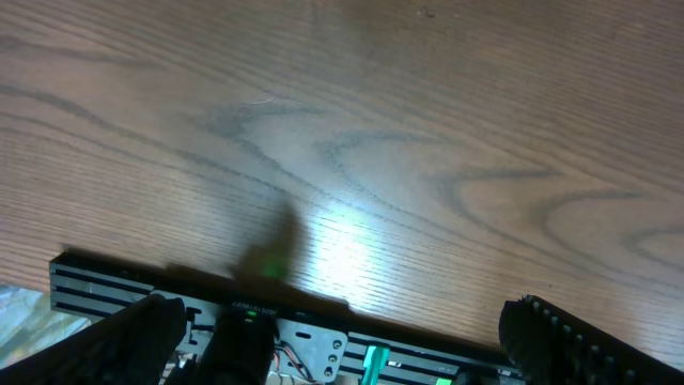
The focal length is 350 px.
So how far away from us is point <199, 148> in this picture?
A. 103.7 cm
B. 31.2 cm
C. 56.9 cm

B.

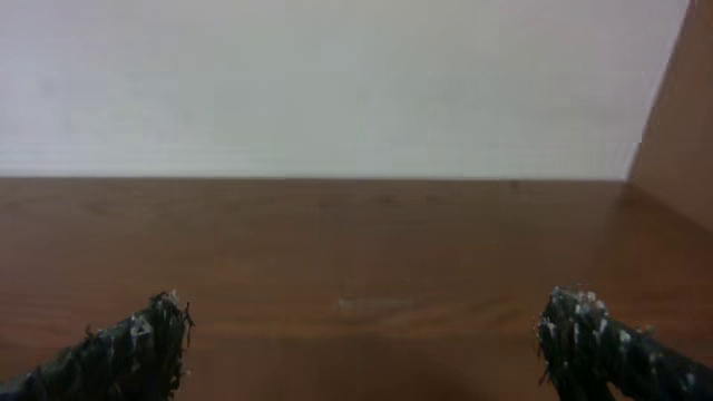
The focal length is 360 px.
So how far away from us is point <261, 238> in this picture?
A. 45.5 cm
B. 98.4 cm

A.

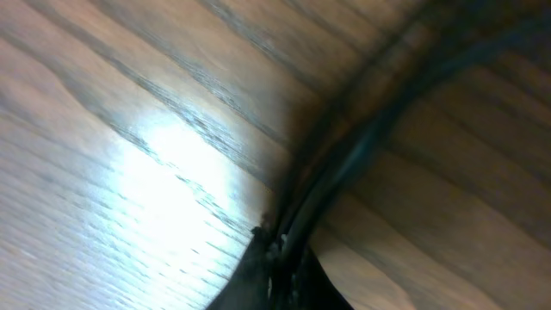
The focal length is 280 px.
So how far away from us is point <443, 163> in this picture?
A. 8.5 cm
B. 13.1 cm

A.

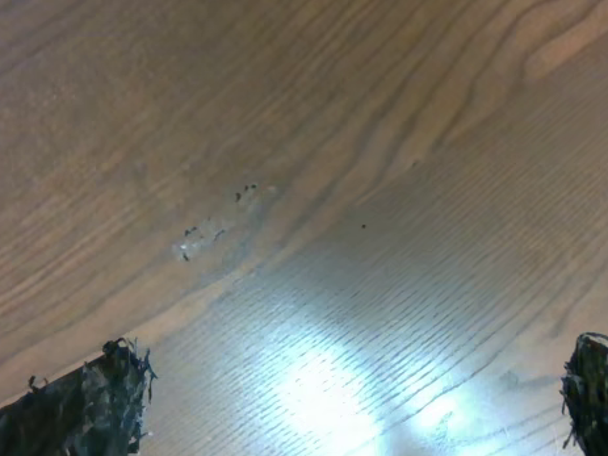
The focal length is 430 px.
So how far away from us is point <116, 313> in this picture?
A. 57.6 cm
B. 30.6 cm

B.

